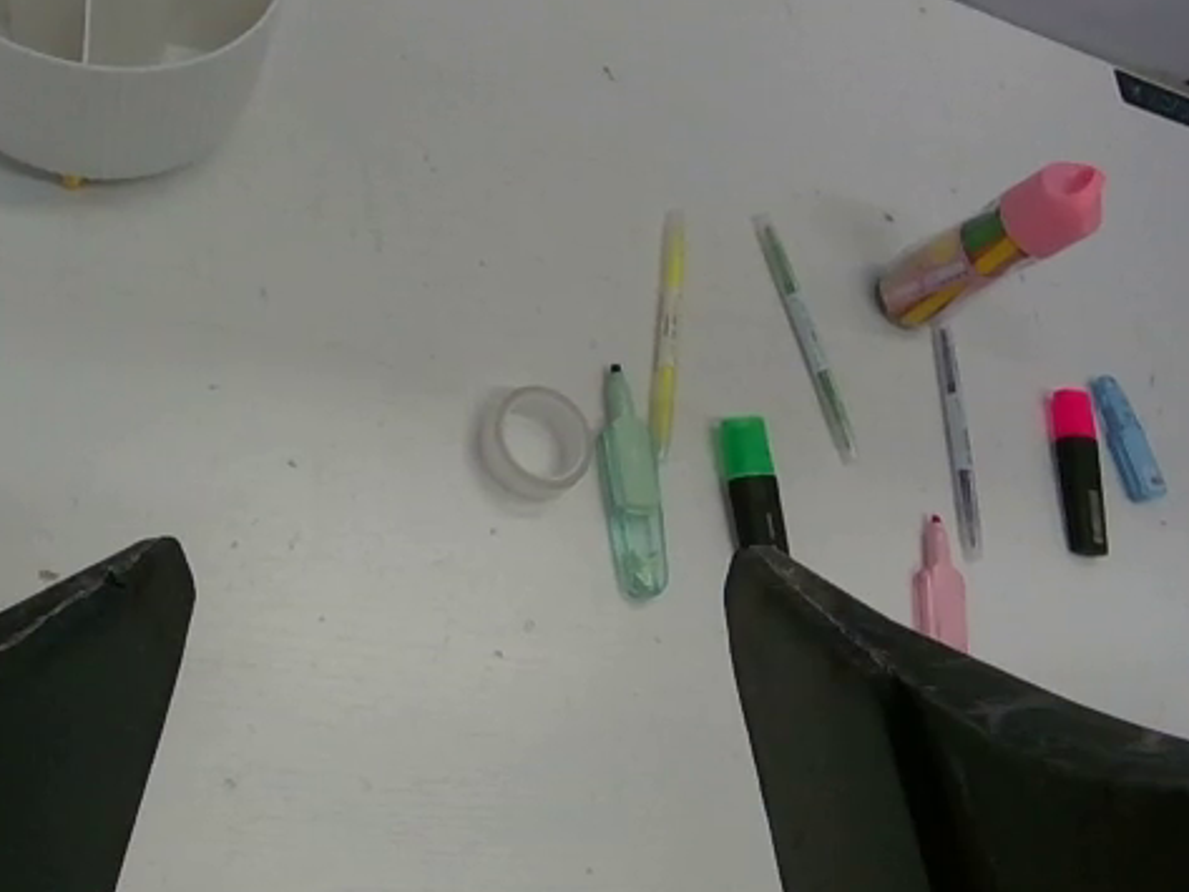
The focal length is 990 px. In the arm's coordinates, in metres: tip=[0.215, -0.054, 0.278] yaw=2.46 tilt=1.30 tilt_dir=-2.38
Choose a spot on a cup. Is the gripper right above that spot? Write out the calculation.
Cup: at (81, 89)
Going straight down, the gripper lands at: (195, 733)
Offset right in the image: about -0.078 m
Offset up in the image: about 0.216 m
Image right, in the arm's axes = (cos(yaw), sin(yaw)) = (cos(2.46), sin(2.46)) = (-0.777, 0.630)
Image up, in the arm's axes = (-sin(yaw), cos(yaw)) = (-0.630, -0.777)
Move = offset right * image right + offset up * image up = -0.078 * (-0.777, 0.630) + 0.216 * (-0.630, -0.777) = (-0.075, -0.217) m
New position = tip + move = (0.215, -0.054) + (-0.075, -0.217) = (0.140, -0.271) m
Length of the move = sqrt((-0.075)^2 + (-0.217)^2) = 0.230 m
Lined up (within 0.02 m)? 0.230 >= 0.02, so no
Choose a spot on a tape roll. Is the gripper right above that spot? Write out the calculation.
Tape roll: at (529, 440)
Going straight down, the gripper lands at: (195, 733)
Offset right in the image: about 0.138 m
Offset up in the image: about 0.142 m
Image right, in the arm's axes = (cos(yaw), sin(yaw)) = (cos(2.46), sin(2.46)) = (-0.777, 0.630)
Image up, in the arm's axes = (-sin(yaw), cos(yaw)) = (-0.630, -0.777)
Move = offset right * image right + offset up * image up = 0.138 * (-0.777, 0.630) + 0.142 * (-0.630, -0.777) = (-0.197, -0.023) m
New position = tip + move = (0.215, -0.054) + (-0.197, -0.023) = (0.018, -0.077) m
Length of the move = sqrt((-0.197)^2 + (-0.023)^2) = 0.198 m
Lined up (within 0.02 m)? 0.198 >= 0.02, so no
